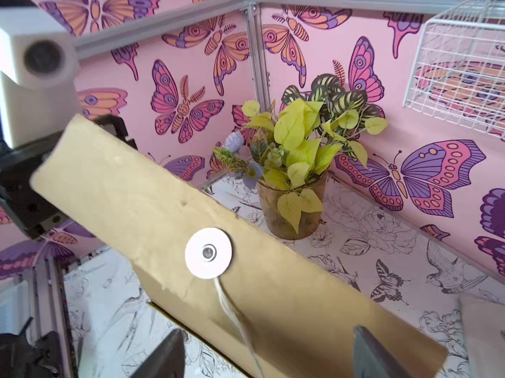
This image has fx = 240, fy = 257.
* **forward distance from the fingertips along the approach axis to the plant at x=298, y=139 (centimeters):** 35.7
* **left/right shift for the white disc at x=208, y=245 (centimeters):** 3.2 left
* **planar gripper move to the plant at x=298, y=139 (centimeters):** 5.0 right; 0.1 up
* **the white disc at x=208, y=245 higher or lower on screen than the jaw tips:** higher
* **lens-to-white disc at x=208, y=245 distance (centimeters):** 12.4
